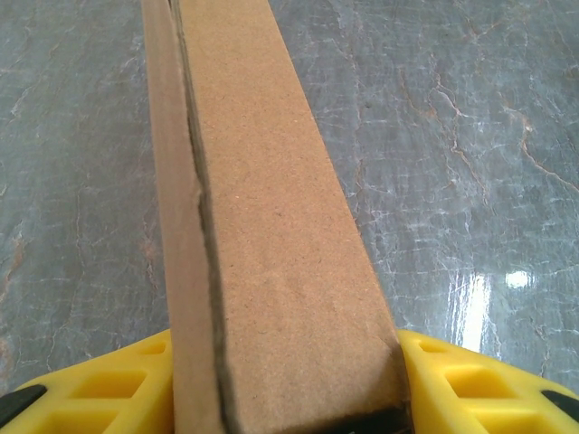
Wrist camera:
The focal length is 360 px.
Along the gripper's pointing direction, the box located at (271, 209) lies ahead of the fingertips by 0.014 metres.
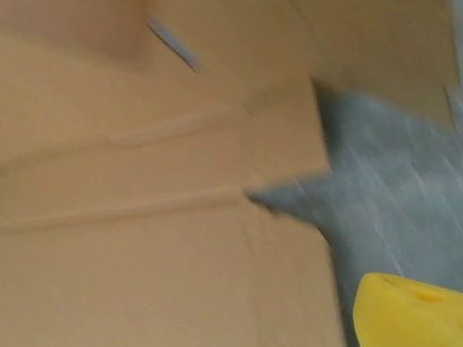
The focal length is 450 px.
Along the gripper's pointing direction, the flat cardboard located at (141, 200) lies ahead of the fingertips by 0.156 metres.
